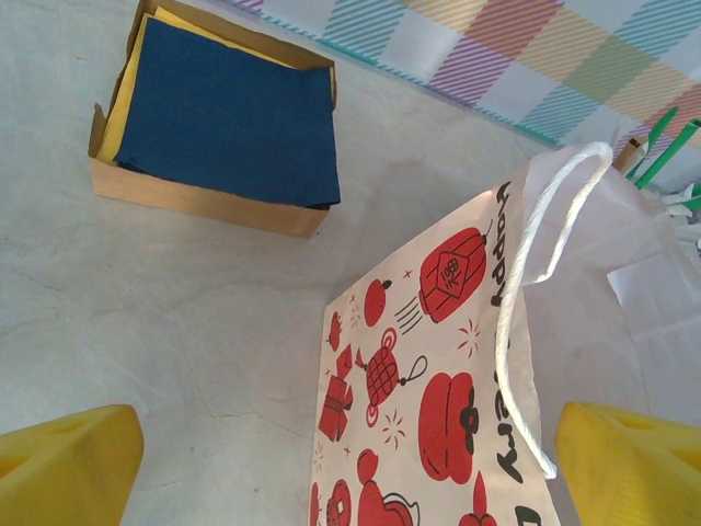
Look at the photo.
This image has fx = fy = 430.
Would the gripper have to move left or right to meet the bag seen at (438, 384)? To grasp the bag seen at (438, 384), the jaws have to slide right.
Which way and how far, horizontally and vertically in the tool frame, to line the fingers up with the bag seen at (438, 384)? The alignment correction needed for the bag seen at (438, 384) in the gripper frame is 5.3 centimeters right and 9.5 centimeters down.
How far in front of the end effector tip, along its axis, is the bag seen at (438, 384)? The along-axis distance from the fingertips to the bag seen at (438, 384) works out to 12.0 centimeters.
